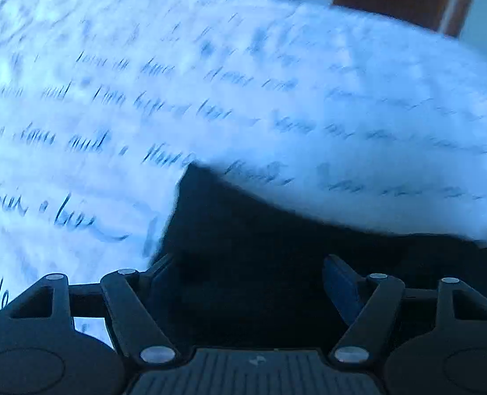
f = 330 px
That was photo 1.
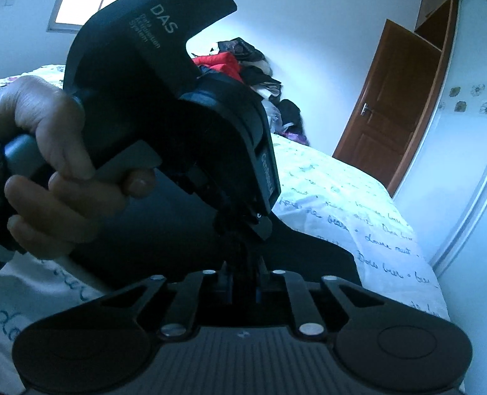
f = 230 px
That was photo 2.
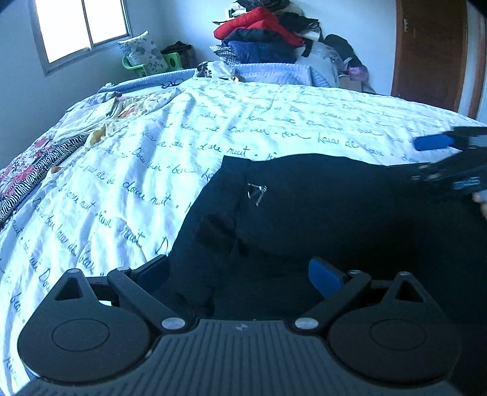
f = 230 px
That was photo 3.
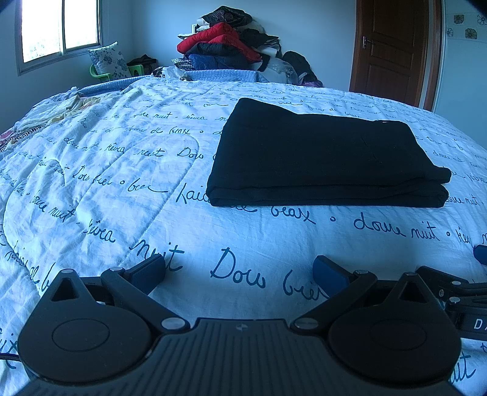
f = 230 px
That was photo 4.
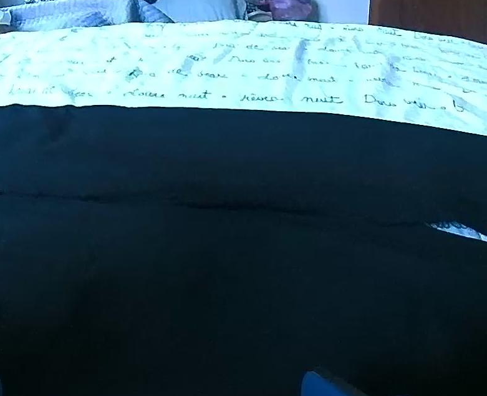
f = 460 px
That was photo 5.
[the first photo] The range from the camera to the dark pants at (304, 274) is 0.156 meters.
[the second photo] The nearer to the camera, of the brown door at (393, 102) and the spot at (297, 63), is the brown door at (393, 102).
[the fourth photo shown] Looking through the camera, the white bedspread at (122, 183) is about 0.217 meters away.
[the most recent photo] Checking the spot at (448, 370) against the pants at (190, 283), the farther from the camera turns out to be the pants at (190, 283).
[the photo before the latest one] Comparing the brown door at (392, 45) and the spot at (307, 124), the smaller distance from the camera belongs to the spot at (307, 124).
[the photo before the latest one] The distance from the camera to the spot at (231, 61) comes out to 1.746 meters.
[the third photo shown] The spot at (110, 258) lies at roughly 0.234 meters from the camera.
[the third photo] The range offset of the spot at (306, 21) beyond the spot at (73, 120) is 0.882 meters.
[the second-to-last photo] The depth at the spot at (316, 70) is 2.112 meters.
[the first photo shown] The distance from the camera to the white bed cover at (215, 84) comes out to 0.293 meters.
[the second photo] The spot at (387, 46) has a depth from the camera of 1.754 meters.
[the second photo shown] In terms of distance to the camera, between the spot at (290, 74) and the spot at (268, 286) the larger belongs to the spot at (290, 74).
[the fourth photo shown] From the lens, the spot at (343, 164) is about 0.203 meters away.
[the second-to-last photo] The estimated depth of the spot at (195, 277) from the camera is 0.138 meters.
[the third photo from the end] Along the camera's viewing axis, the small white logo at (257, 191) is 0.267 meters out.
